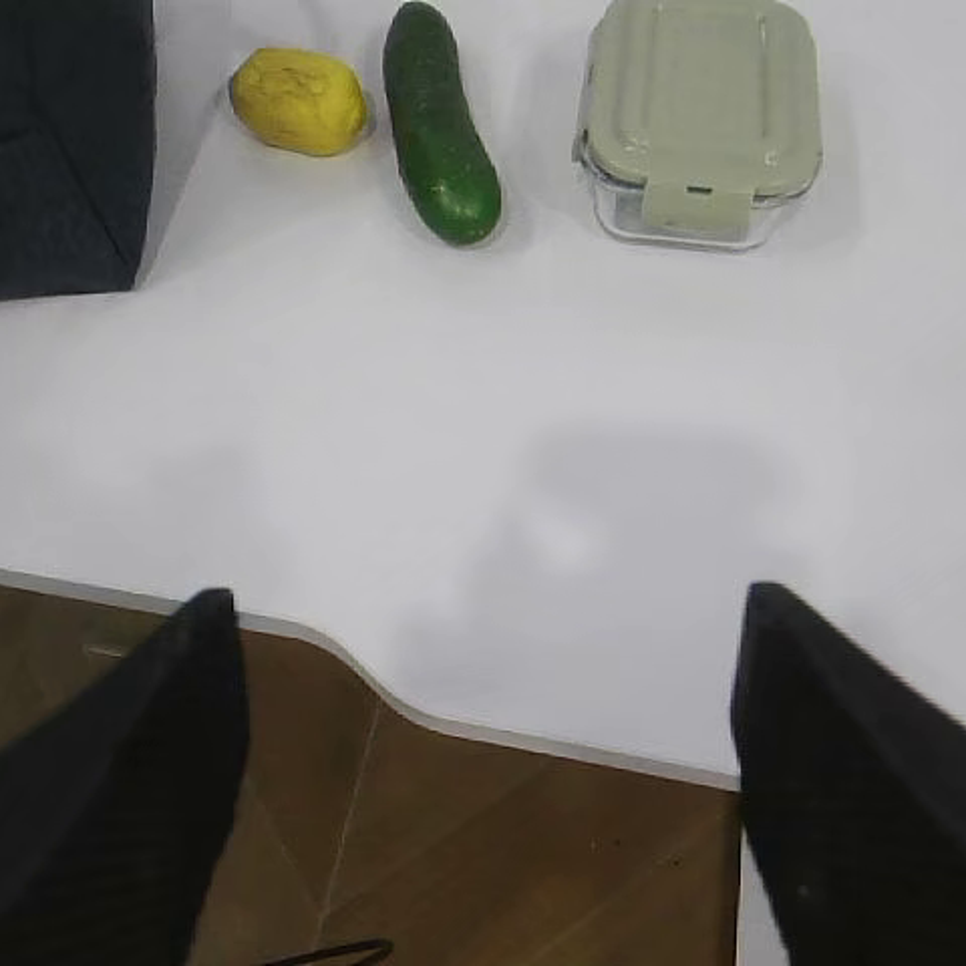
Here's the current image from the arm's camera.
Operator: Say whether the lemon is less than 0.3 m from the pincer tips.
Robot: No.
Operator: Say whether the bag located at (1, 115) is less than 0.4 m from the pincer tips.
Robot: Yes.
